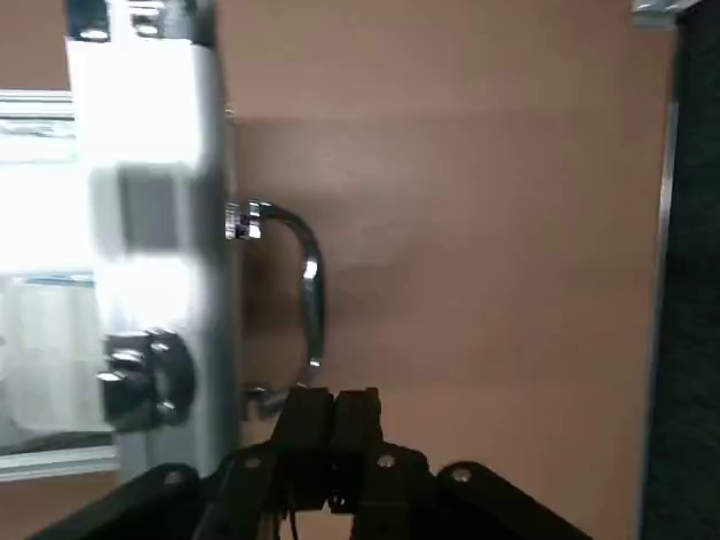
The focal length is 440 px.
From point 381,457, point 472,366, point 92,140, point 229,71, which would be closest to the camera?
point 381,457

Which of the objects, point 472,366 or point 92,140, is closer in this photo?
point 92,140

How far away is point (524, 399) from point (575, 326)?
0.098m

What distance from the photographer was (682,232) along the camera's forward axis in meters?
0.490

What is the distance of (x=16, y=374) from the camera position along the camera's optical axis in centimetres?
31.7

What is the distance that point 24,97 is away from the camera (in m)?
0.269

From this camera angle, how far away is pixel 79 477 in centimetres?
41.4

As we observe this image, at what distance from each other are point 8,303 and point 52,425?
0.320ft

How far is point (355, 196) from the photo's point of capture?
1.382ft

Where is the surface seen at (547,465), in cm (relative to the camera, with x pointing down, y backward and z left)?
(22.2, -49.7, -21.4)

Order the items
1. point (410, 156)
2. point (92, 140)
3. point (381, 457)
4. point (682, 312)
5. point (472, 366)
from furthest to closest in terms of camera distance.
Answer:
1. point (682, 312)
2. point (472, 366)
3. point (410, 156)
4. point (92, 140)
5. point (381, 457)

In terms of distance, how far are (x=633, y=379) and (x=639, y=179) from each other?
0.745ft

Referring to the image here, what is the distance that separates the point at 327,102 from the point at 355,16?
0.264 ft

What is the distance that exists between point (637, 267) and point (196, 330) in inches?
19.64

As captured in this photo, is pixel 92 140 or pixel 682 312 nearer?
pixel 92 140

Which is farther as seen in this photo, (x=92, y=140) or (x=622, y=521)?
(x=622, y=521)

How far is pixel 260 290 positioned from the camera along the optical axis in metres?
0.421

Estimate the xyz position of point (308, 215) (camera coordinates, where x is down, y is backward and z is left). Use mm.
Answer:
(-51, -417, 48)

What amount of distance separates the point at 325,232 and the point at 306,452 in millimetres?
323

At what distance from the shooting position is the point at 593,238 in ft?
1.546

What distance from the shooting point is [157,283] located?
136 mm

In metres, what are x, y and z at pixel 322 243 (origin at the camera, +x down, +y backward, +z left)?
(-0.026, -0.422, 0.036)

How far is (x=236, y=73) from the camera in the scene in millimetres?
390
